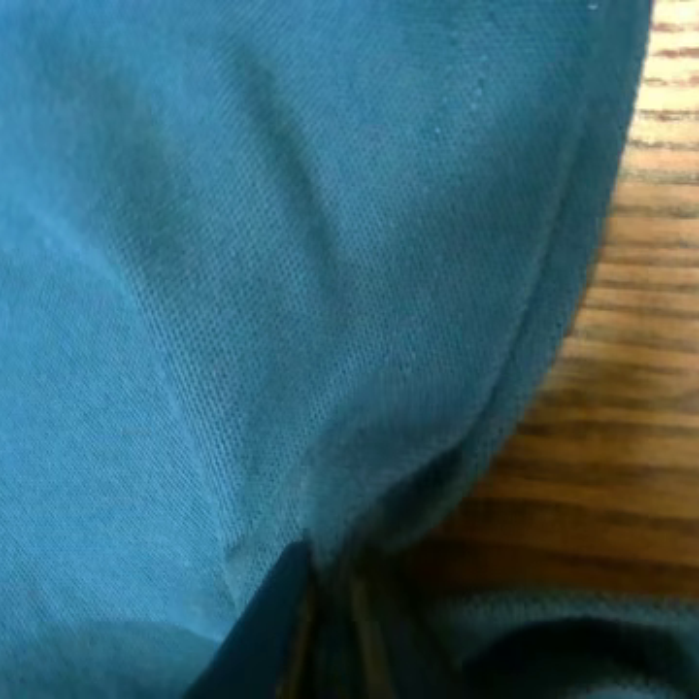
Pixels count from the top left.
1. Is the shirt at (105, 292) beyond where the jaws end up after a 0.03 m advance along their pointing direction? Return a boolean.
True
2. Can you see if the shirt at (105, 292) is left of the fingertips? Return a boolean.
True
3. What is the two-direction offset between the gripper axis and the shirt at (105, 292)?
0.043 m left, 0.031 m up
